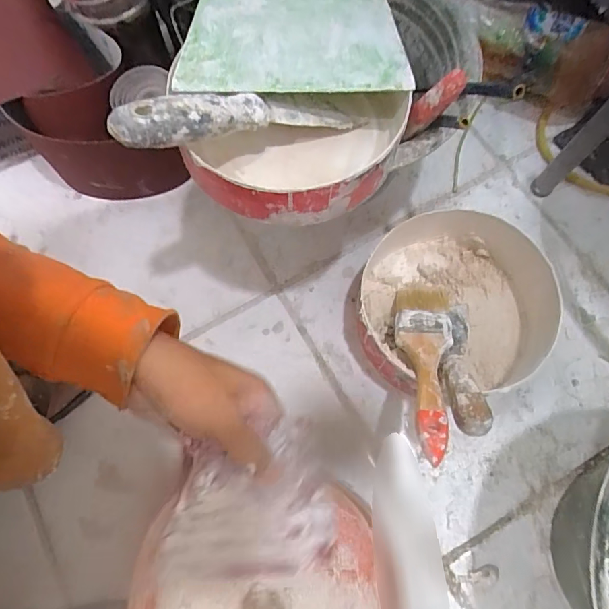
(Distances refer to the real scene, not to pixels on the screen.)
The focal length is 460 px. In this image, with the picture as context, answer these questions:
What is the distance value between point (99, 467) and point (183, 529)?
0.631ft

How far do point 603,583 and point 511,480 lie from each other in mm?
170

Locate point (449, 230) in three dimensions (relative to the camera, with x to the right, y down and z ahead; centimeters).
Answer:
(15.0, -7.6, 47.7)

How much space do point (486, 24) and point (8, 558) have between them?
2.441 ft

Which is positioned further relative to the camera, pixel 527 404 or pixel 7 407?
pixel 527 404

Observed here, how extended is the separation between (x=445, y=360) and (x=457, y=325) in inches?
2.22

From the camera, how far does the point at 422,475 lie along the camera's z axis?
435mm

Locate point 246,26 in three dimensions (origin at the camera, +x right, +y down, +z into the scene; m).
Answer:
(-0.045, -0.212, 0.354)

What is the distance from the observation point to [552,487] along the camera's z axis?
0.424 meters

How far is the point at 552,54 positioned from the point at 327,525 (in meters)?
0.536

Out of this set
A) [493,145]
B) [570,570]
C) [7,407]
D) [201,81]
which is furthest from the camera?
[493,145]

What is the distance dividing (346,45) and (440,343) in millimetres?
253

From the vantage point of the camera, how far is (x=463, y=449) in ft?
1.422

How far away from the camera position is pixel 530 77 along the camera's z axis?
522mm

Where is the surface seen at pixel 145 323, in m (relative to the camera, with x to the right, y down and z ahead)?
(-0.099, 0.012, 0.287)

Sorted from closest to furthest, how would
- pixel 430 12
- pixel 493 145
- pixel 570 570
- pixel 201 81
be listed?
pixel 201 81 → pixel 570 570 → pixel 430 12 → pixel 493 145

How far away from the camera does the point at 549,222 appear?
1.704 ft

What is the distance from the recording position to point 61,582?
41.7cm

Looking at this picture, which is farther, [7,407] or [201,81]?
[201,81]

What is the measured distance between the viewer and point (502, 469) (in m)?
0.431

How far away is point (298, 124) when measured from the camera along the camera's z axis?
348 mm

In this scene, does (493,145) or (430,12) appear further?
(493,145)

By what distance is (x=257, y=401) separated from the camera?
0.322 m
